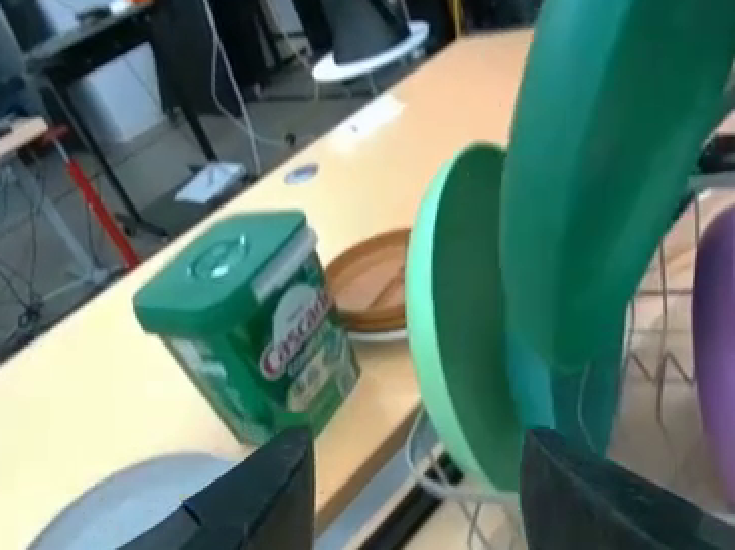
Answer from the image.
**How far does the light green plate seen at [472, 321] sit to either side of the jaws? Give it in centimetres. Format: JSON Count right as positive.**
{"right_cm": 6.3}

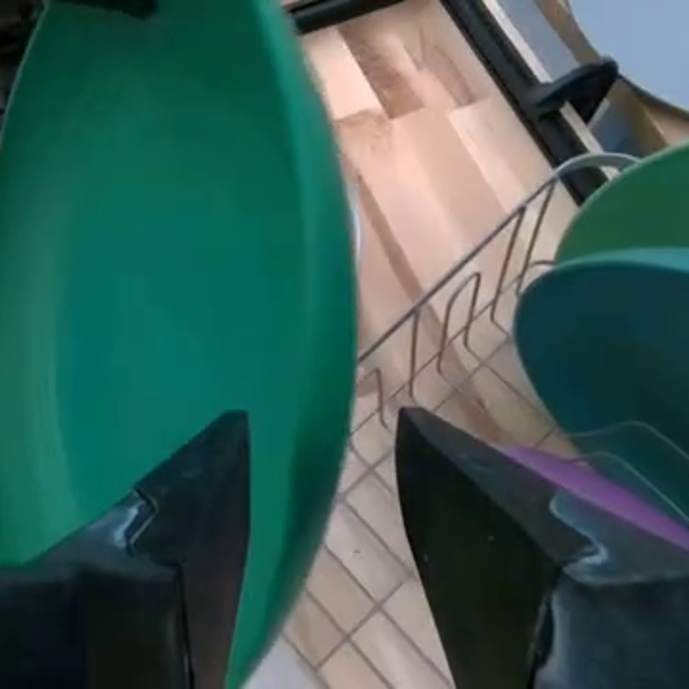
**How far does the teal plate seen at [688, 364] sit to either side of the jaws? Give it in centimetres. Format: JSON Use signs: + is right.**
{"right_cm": 18.4}

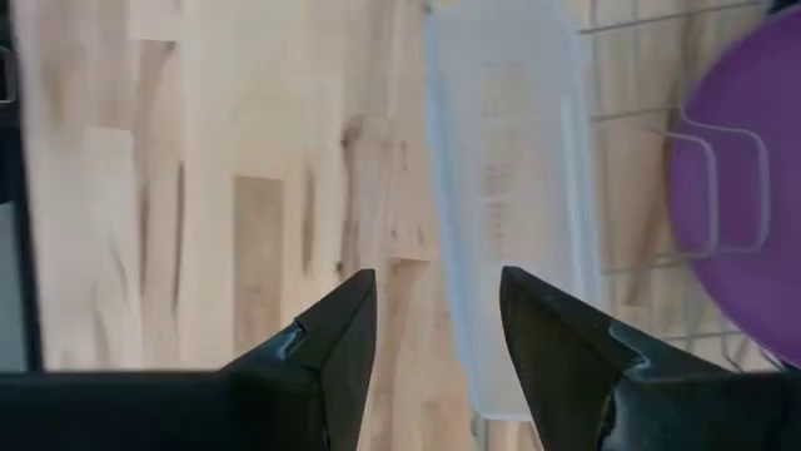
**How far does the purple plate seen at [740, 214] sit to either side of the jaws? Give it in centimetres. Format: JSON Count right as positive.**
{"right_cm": 21.4}

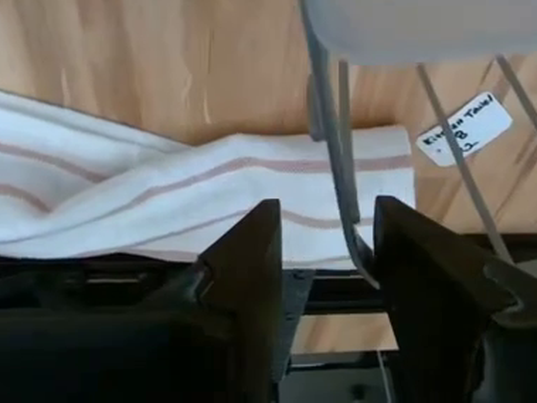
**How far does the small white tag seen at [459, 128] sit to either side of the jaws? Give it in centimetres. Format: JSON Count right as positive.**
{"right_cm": 9.5}

